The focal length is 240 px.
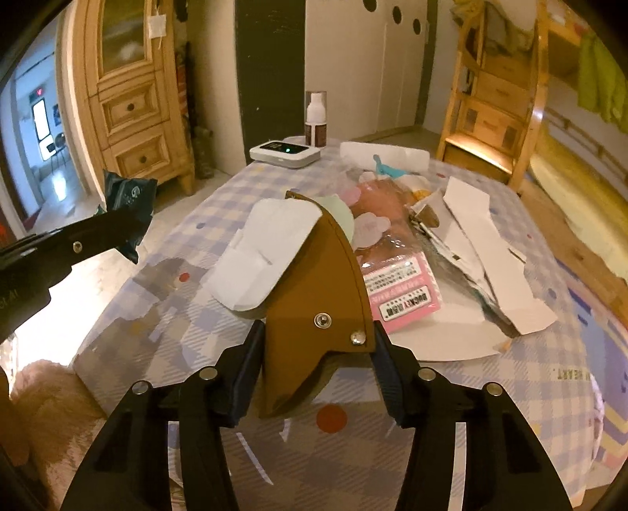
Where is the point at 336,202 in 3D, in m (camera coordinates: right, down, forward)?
(0.014, -0.045, 0.164)

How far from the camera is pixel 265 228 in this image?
146mm

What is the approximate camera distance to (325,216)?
0.14 meters

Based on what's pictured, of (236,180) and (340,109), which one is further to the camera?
(340,109)

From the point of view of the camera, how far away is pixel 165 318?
5.51 inches

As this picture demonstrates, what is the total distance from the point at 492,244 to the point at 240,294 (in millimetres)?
219

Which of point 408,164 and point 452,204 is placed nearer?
point 452,204

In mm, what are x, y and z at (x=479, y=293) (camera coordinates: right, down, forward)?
(121, 20, 151)

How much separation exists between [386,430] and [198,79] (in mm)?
1437

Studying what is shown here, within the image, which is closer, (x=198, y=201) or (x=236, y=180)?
(x=236, y=180)

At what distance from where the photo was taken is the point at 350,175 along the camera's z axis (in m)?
0.28

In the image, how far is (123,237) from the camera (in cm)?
9.4

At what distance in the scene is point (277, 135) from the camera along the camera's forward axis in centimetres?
104.7

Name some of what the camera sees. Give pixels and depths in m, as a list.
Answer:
- pink printed packet [397, 291]: 0.120 m
- wrapper [125, 194]: 0.097 m

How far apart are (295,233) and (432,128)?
2798 millimetres

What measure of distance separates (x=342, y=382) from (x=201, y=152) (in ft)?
4.46

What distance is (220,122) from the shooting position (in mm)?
951

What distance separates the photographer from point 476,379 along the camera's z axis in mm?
113
